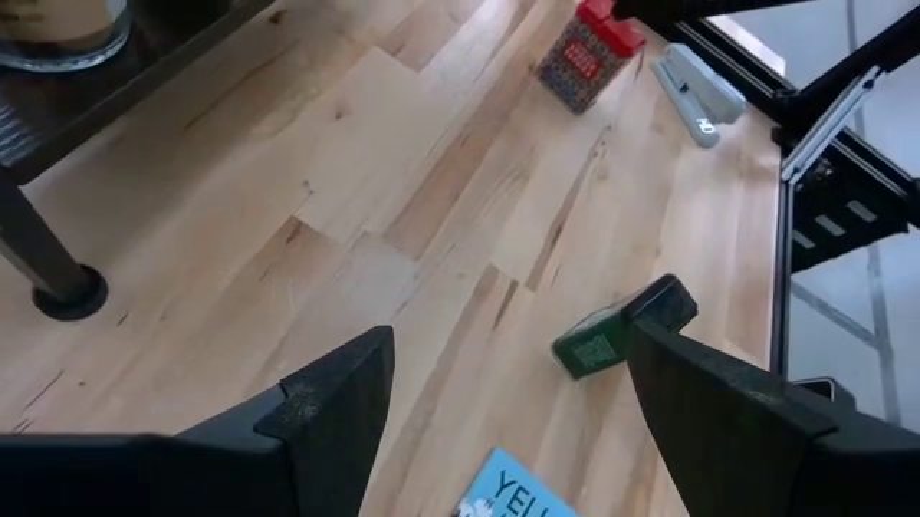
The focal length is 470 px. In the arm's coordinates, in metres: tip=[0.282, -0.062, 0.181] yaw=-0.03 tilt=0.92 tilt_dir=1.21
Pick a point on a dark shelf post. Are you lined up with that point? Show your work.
Dark shelf post: pixel (68, 295)
Spot straight below the gripper: (350, 446)
Offset right in the image ≈ -0.149 m
Offset up in the image ≈ 0.059 m
Image right, in the arm's axes = (cos(yaw), sin(yaw)) = (cos(-0.03), sin(-0.03)) = (1.000, -0.030)
Image up, in the arm's axes = (-sin(yaw), cos(yaw)) = (0.030, 1.000)
Move = offset right * image right + offset up * image up = -0.149 * (1.000, -0.030) + 0.059 * (0.030, 1.000) = (-0.147, 0.063) m
Target = tip + move = (0.282, -0.062) + (-0.147, 0.063) = (0.135, 0.001) m
Distance to move = sqrt((-0.147)^2 + 0.063^2) = 0.160 m
Lined up (within 0.02 m)? 0.160 >= 0.02, so no
